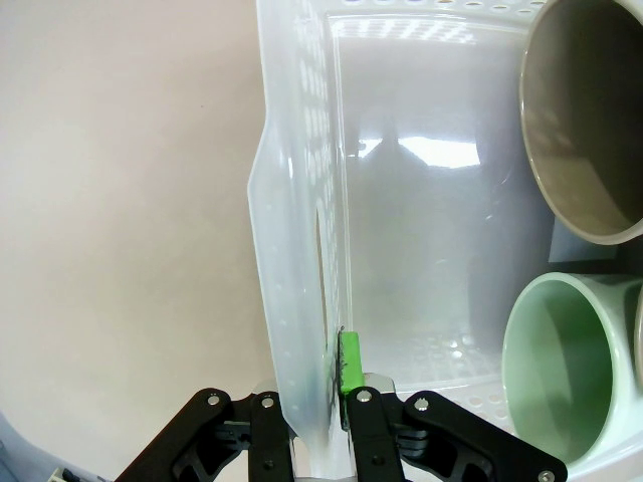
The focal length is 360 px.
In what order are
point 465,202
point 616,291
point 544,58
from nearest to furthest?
point 616,291, point 544,58, point 465,202

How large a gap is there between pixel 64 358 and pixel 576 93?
15.15 inches

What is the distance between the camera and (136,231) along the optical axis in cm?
18.5

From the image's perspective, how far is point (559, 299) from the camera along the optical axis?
161 mm

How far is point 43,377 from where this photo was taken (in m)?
0.248

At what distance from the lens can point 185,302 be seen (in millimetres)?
197

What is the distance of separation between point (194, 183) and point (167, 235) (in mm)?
34

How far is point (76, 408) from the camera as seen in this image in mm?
254

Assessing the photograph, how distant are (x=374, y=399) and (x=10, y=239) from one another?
10.72 inches

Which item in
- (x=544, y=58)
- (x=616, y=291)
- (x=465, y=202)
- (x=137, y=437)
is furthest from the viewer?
(x=137, y=437)

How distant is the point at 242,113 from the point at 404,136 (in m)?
0.080

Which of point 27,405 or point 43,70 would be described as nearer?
point 43,70

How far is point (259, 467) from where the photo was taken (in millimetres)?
76

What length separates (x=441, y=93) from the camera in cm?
16.7

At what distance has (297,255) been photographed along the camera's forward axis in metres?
0.089

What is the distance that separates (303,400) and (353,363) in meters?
0.029

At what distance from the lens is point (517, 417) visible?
166 millimetres

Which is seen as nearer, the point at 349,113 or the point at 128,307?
the point at 349,113

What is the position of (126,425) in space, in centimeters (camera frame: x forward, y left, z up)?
(24.8, 16.3, -15.0)

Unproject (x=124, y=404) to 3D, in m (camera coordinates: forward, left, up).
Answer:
(0.238, 0.154, -0.124)

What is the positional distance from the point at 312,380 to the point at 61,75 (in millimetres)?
210

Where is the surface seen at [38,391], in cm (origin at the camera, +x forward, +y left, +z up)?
(25.8, 27.6, -14.2)
